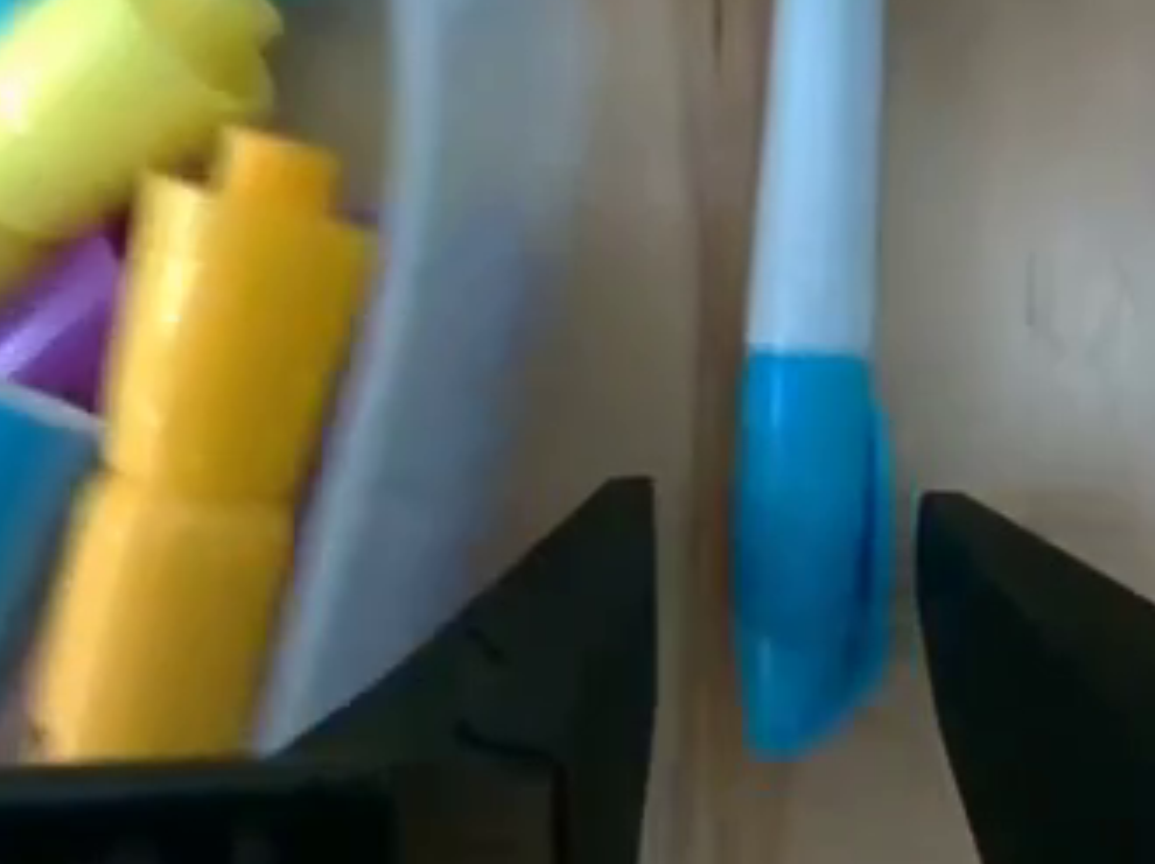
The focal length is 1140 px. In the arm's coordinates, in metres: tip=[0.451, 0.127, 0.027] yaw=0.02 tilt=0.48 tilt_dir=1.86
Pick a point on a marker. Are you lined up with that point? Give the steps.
Marker: at (813, 438)
Where the gripper would land: (801, 536)
Error right in the image ≈ 0.002 m
Error up in the image ≈ 0.009 m
Image right, in the arm's axes = (cos(yaw), sin(yaw)) = (cos(0.02), sin(0.02)) = (1.000, 0.020)
Image up, in the arm's axes = (-sin(yaw), cos(yaw)) = (-0.020, 1.000)
Move = error right · image right + error up · image up = 0.002 · (1.000, 0.020) + 0.009 · (-0.020, 1.000) = (0.002, 0.009) m
Goal = tip + move = (0.451, 0.127) + (0.002, 0.009) = (0.453, 0.136) m
Length of the move = √(0.002² + 0.009²) = 0.009 m
Lined up (within 0.02 m)? 0.009 < 0.02, so yes
